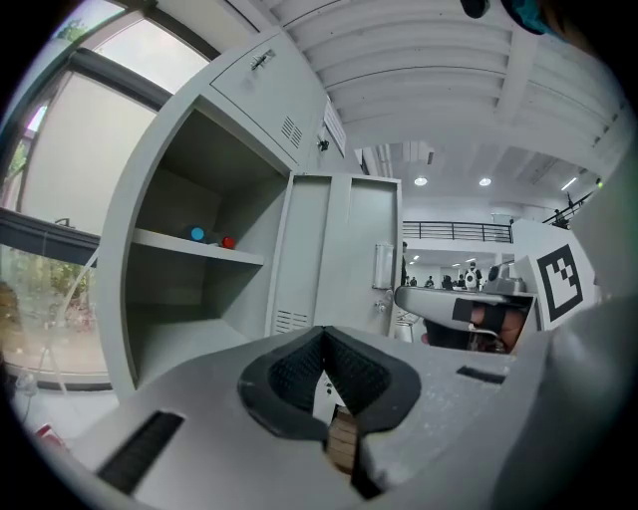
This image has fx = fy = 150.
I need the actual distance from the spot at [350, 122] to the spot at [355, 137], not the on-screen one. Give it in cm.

The distance is about 23.2 centimetres.

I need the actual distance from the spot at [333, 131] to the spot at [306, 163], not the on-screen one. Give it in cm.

The distance is about 29.4 centimetres.

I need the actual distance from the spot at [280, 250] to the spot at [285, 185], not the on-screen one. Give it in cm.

The distance is about 17.3 centimetres.

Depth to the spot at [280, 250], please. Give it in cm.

Estimated at 31.0 centimetres.

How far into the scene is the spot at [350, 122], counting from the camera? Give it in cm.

It's about 144.4 centimetres away.

